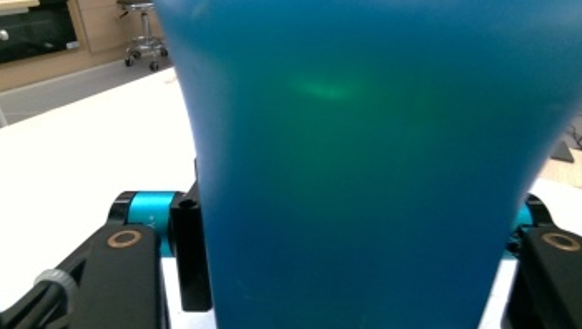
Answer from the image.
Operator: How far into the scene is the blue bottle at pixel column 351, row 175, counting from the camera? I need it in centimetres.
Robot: Roughly 5.0cm.
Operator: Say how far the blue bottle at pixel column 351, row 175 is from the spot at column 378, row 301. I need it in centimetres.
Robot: They're about 2.5cm apart.
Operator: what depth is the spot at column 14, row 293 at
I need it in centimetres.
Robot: Around 18.4cm.
